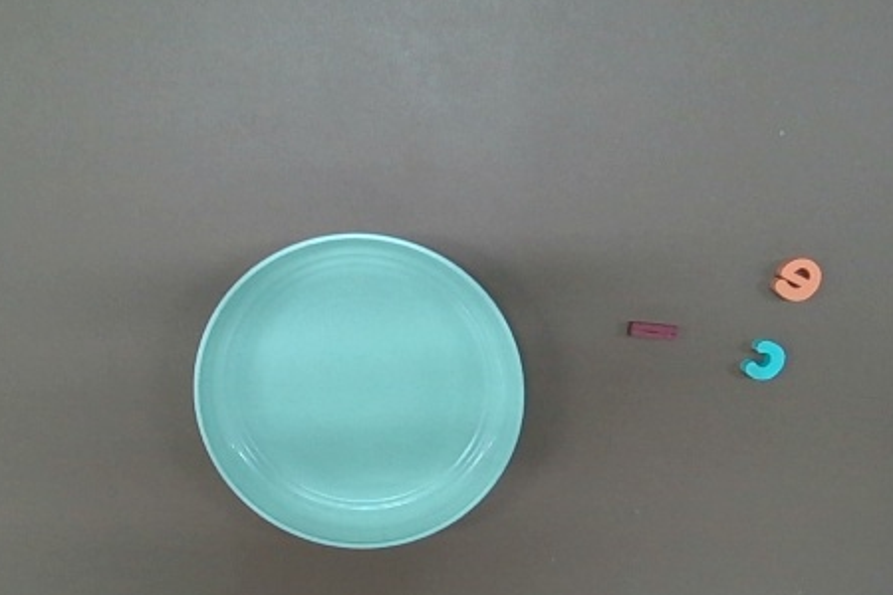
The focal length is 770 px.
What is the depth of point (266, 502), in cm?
48.6
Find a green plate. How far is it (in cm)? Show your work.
Pixel: (360, 393)
Endpoints: (195, 390), (522, 390)
Apparent size = 522 − 195 = 327 px
Physical size ≈ 19.5 cm
Depth = focal length × physical size ÷ apparent size = 770 × 19.5 ÷ 327 = 45.9 cm
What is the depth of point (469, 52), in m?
0.422
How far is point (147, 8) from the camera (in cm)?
41.8
